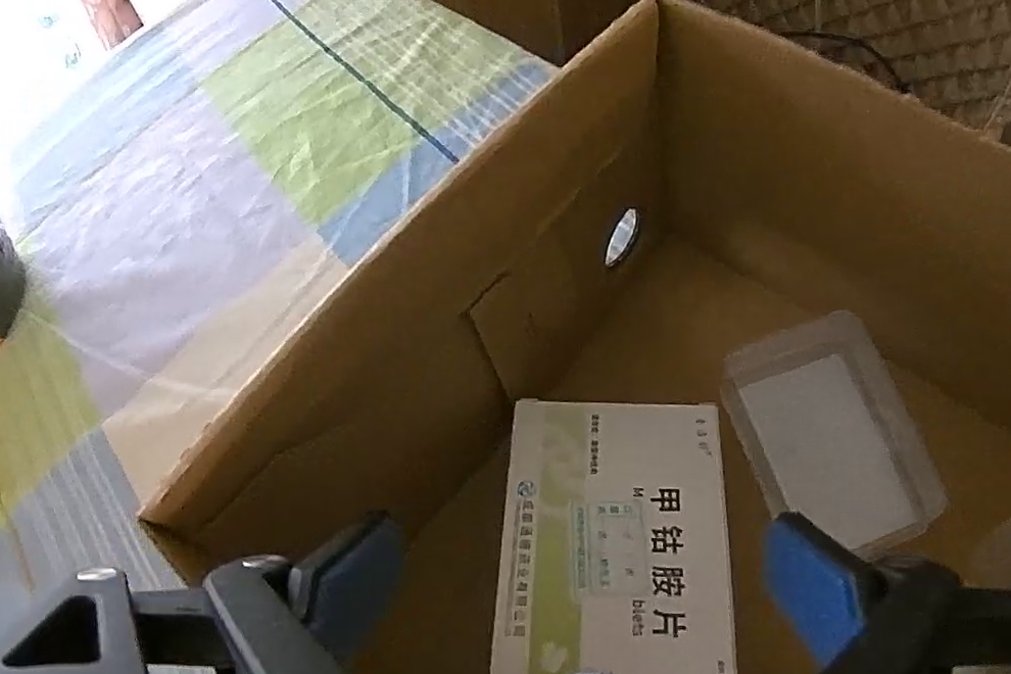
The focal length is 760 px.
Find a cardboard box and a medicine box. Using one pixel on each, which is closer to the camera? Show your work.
Cardboard box: at (395, 293), depth ≈ 19.2 cm
Medicine box: at (618, 569), depth ≈ 22.4 cm
Comparison: 19.2 < 22.4
Closer: cardboard box
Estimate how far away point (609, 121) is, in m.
0.227
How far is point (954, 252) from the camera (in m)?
0.221
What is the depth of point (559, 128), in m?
0.210
